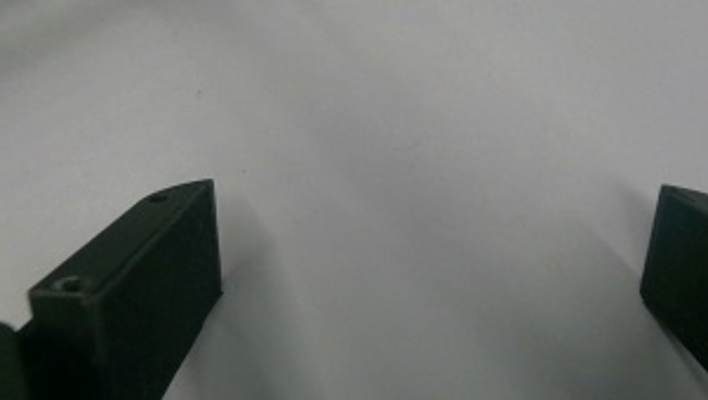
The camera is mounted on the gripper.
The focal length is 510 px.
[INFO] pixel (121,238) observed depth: 68 mm
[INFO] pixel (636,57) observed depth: 123 mm
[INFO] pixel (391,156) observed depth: 113 mm
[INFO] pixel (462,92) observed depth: 120 mm
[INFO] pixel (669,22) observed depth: 127 mm
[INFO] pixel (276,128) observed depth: 118 mm
